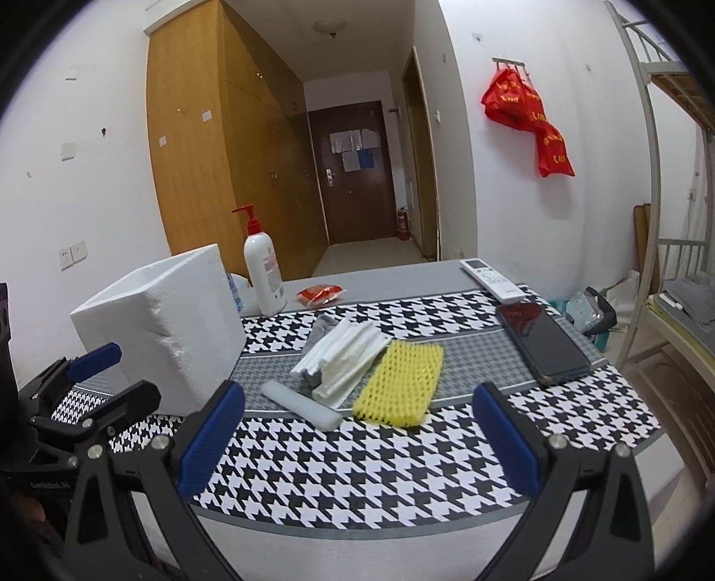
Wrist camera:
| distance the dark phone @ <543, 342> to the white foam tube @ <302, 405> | 28.5 centimetres |
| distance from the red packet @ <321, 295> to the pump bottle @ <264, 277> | 10.3 centimetres |
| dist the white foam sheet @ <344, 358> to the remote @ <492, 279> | 30.2 centimetres |
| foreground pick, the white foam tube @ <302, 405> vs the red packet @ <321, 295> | the white foam tube |
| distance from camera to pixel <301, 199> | 271.9 centimetres |
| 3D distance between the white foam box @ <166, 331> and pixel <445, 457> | 27.7 centimetres |
